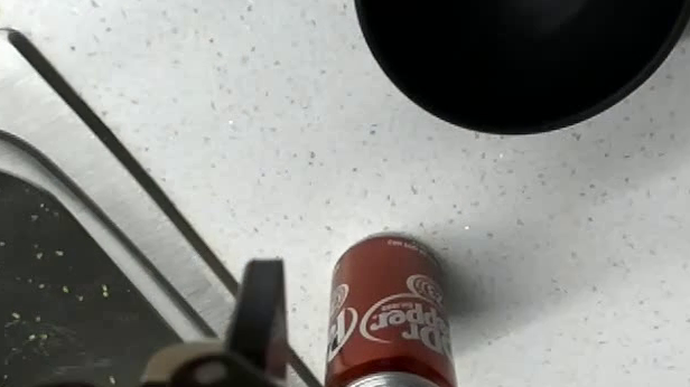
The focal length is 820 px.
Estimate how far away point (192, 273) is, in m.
0.43
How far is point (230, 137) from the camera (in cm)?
38.9
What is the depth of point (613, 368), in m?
0.45
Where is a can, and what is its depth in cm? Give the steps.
Position in the image: (392, 358)
Opposite edges: (328, 346), (450, 346)
Span in the image = 450 - 328 = 122 px
Actual span ≈ 5.4 cm
Distance = focal length · actual span / span in the image = 820 · 5.4 / 122 = 36.3 cm
